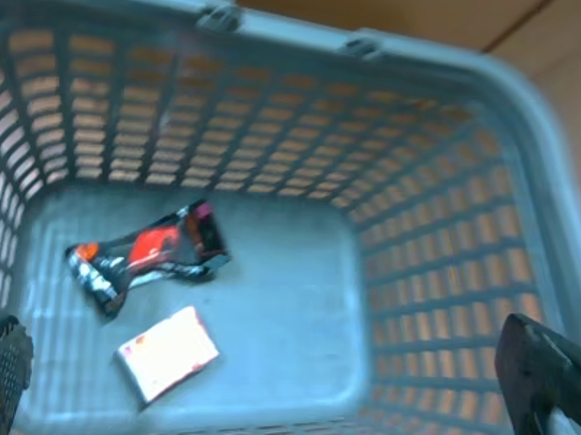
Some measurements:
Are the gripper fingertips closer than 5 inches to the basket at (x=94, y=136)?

No.

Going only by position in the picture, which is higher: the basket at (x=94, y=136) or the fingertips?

The basket at (x=94, y=136).

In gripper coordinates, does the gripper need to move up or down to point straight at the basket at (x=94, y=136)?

Down.

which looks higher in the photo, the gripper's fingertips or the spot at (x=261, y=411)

The gripper's fingertips.

